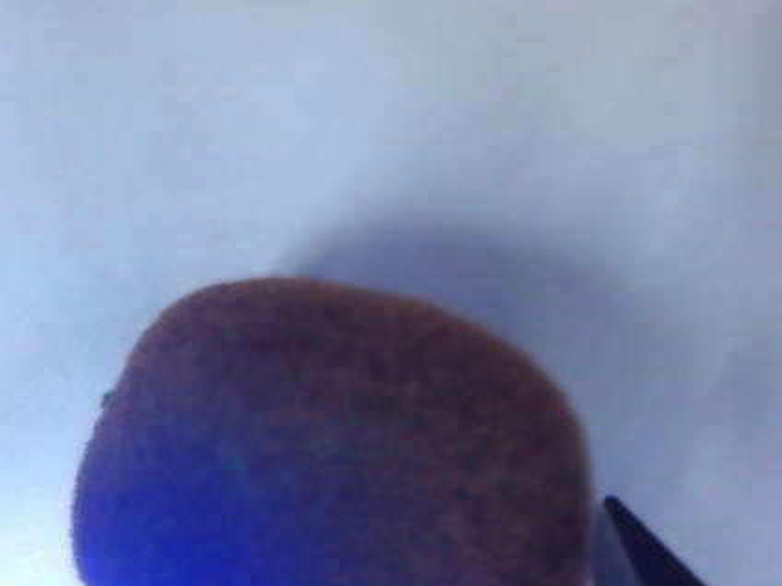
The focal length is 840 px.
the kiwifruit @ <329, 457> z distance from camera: 0.099 m
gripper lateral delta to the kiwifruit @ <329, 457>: right: 0.006 m
